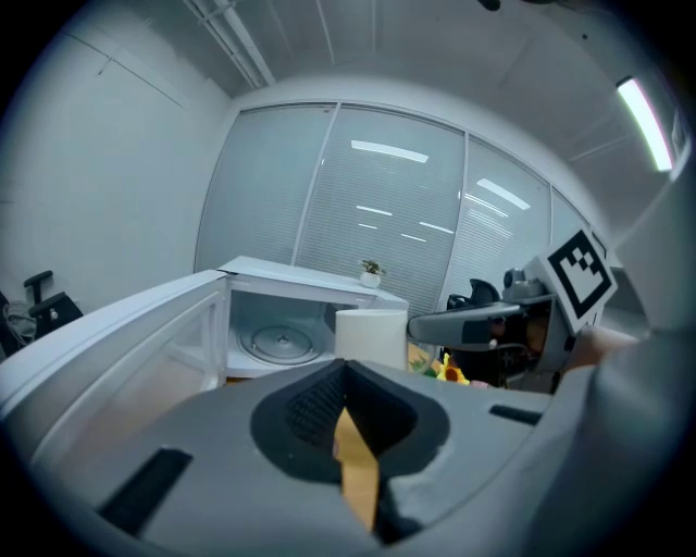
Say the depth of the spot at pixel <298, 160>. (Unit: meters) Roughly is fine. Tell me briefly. It's roughly 1.09 metres from the lens.
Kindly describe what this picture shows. The picture shows a wide-angle view past a gripper's dark fingers towards an open white microwave with a small potted plant on top, in a room with large glass panels.
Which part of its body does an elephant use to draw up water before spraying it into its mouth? An elephant uses its trunk to draw up water.
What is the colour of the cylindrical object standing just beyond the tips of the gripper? The cylindrical object is white.
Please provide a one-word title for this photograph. Microwave
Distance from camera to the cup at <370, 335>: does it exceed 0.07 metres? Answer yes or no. Yes.
